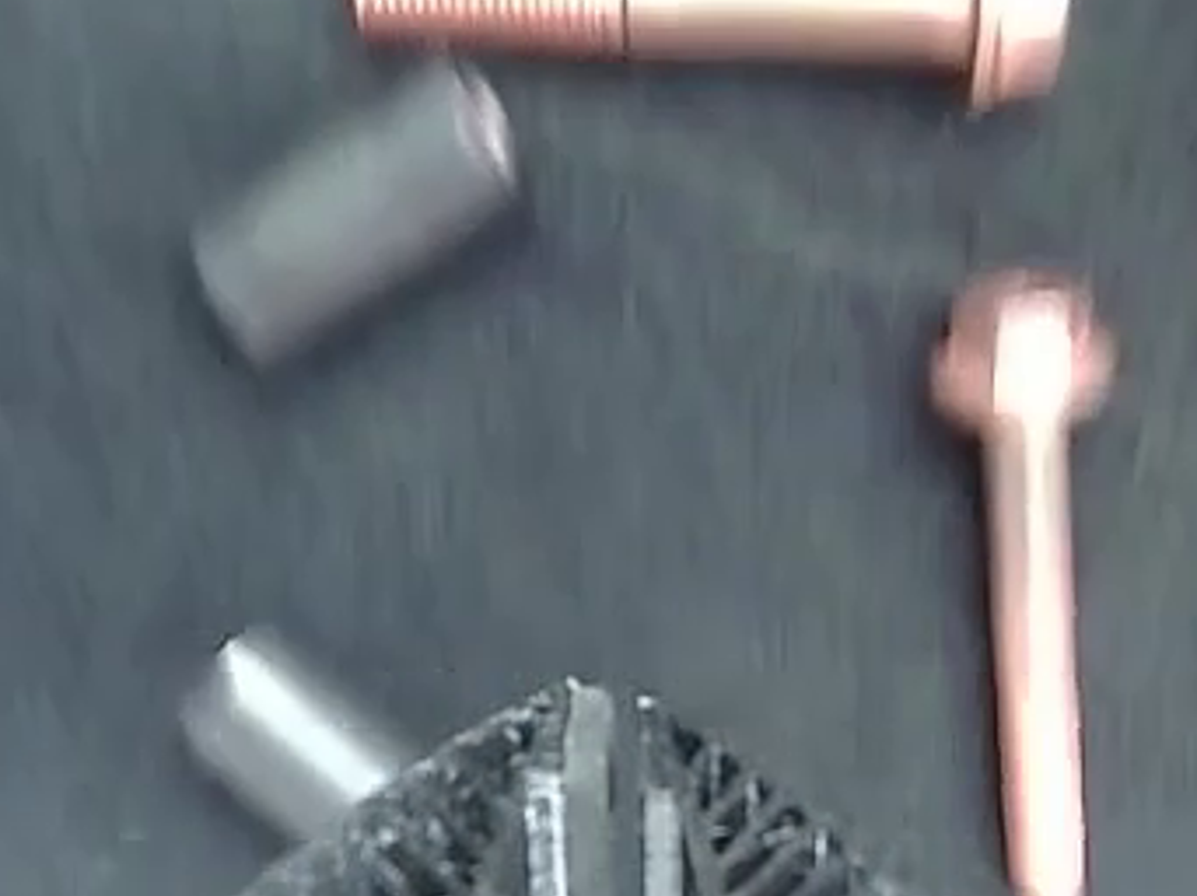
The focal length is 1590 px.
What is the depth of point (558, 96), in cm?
17.8
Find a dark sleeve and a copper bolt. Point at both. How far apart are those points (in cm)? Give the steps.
Dark sleeve: pixel (278, 726), depth ≈ 18.8 cm
Copper bolt: pixel (1030, 582), depth ≈ 19.0 cm
Offset in the image plane ≈ 9.1 cm
Depth offset = 19.0 - 18.8 = 0.2 cm
Total distance = sqrt(offset in the image plane^2 + depth offset^2) = sqrt(9.1^2 + 0.2^2) = 9.1 cm
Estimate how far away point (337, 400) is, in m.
0.192
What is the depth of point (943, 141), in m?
0.178
